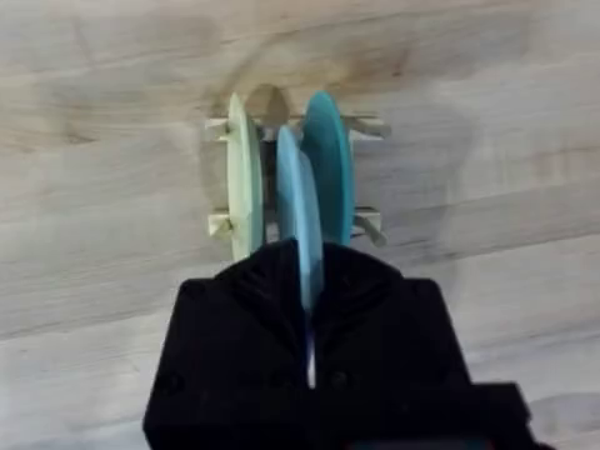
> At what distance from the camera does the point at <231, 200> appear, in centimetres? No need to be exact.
32 cm.
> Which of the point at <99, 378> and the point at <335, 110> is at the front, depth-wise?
The point at <335, 110>.
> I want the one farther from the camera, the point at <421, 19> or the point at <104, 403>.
The point at <104, 403>.
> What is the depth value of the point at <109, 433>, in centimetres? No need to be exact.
38 cm.
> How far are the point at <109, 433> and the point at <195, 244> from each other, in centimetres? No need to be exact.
18 cm.
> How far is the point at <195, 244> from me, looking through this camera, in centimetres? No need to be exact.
35 cm.
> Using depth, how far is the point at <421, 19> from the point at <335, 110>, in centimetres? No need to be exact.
14 cm.
